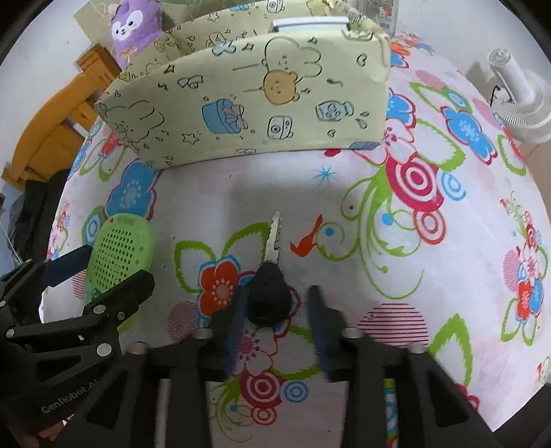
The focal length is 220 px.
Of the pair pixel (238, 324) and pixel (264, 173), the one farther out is pixel (264, 173).
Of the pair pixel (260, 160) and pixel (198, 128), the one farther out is pixel (260, 160).
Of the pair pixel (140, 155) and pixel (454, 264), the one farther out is pixel (140, 155).
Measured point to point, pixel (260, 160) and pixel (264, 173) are 13 mm apart.
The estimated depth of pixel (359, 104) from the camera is 112 mm.
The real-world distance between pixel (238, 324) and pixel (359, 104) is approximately 136 mm.
